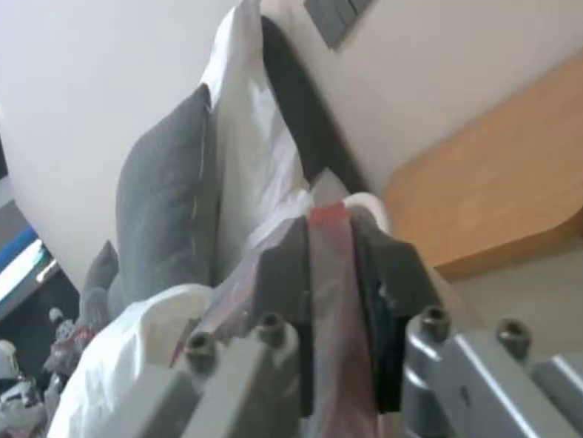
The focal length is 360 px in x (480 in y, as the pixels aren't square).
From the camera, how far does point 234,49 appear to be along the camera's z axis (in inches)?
29.67

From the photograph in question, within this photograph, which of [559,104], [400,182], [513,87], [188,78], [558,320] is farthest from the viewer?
[188,78]

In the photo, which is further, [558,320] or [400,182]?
[400,182]

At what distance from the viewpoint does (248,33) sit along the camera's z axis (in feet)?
2.479

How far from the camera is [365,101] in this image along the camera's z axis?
727mm

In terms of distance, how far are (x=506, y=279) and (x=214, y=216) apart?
1.754 feet

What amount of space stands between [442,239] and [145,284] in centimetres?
53.2

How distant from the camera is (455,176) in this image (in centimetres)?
51.0

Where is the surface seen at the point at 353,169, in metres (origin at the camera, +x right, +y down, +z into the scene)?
(0.141, -0.085, 0.821)

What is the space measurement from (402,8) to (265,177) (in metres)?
0.333

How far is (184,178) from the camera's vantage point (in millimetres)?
698

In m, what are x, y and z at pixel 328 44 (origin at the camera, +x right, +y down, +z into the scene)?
(0.073, -0.259, 0.719)

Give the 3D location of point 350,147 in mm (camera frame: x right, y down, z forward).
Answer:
(131, -120, 804)

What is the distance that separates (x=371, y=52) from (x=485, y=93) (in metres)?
0.208

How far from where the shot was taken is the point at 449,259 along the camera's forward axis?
0.379 metres

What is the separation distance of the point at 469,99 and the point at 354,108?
0.225 metres

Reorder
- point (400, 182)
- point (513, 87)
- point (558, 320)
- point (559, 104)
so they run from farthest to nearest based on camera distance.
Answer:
point (400, 182)
point (513, 87)
point (559, 104)
point (558, 320)

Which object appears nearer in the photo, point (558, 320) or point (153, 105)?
point (558, 320)

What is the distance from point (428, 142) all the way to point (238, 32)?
41.8 cm

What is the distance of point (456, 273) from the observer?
0.381 meters

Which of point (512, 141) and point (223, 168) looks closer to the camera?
point (512, 141)

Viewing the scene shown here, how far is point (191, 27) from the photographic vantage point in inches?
36.08

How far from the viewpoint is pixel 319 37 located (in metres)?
0.726
